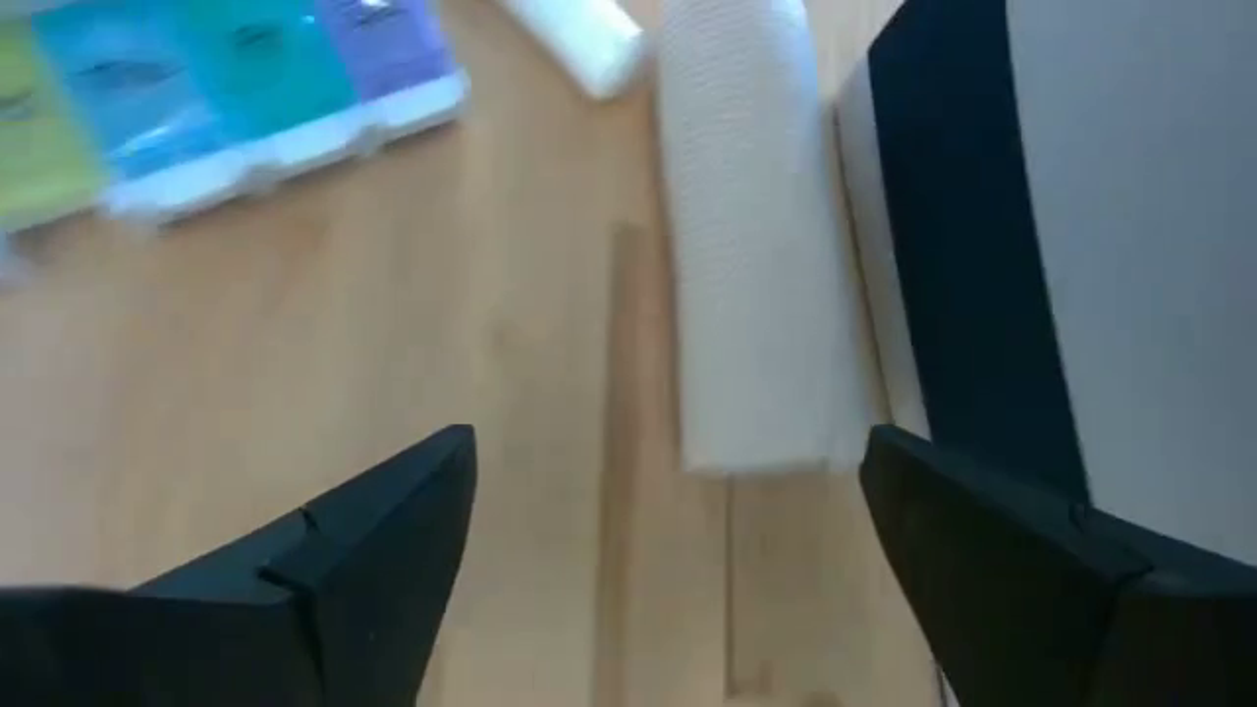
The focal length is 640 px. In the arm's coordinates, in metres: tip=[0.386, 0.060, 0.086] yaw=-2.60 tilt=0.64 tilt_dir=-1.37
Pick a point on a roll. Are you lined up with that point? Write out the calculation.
Roll: pixel (749, 234)
Where the gripper would land if lowered vertically: (583, 483)
Offset right in the image ≈ 0.041 m
Offset up in the image ≈ 0.071 m
Image right, in the arm's axes = (cos(yaw), sin(yaw)) = (cos(-2.60), sin(-2.60)) = (-0.857, -0.516)
Image up, in the arm's axes = (-sin(yaw), cos(yaw)) = (0.516, -0.857)
Move = offset right × image right + offset up × image up = 0.041 × (-0.857, -0.516) + 0.071 × (0.516, -0.857) = (0.001, -0.082) m
Target = tip + move = (0.386, 0.060) + (0.001, -0.082) = (0.387, -0.022) m
Distance to move = √(0.001² + (-0.082)²) = 0.082 m
Lined up (within 0.02 m)? 0.082 ≥ 0.02, so no
